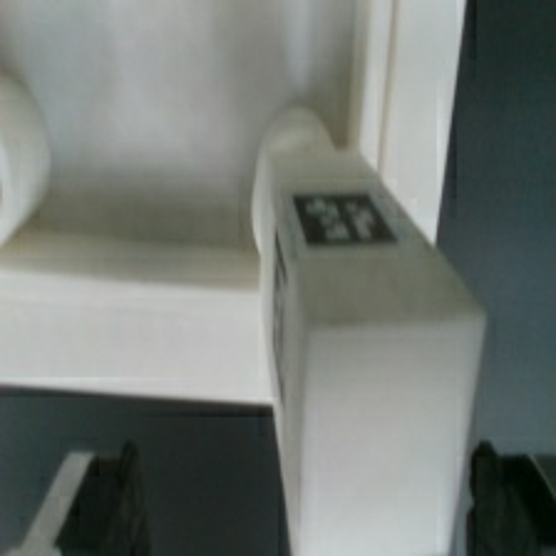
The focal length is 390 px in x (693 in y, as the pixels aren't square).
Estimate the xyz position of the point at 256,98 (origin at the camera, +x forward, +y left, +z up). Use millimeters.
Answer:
(153, 10, 39)

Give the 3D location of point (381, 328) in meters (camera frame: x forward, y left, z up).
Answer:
(0.060, -0.015, -0.005)

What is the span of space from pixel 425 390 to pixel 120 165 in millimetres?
133

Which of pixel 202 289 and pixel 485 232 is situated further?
pixel 485 232

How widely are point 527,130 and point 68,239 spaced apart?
0.187 m

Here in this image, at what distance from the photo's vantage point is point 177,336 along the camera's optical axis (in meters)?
0.143

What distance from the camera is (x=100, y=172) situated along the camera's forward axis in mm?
157

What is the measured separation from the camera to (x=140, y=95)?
0.152m

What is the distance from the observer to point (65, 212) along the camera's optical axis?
160 millimetres

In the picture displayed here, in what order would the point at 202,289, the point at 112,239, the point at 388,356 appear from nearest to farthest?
the point at 388,356, the point at 202,289, the point at 112,239

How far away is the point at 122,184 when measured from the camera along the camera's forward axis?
0.159 m

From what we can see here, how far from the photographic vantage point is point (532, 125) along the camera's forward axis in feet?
0.520

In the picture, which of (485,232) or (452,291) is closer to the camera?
(452,291)

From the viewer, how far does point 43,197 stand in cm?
15.7

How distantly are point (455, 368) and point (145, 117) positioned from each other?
0.424 feet

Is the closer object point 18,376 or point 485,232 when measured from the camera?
point 18,376

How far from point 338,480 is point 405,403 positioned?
0.044 ft

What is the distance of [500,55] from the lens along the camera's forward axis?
153mm

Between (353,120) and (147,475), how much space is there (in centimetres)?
13.5

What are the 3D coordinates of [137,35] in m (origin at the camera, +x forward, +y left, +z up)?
(0.147, 0.054, 0.050)

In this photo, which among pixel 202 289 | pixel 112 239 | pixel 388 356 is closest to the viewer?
pixel 388 356

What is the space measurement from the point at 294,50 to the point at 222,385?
0.076 m

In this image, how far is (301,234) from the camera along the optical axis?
0.267 ft
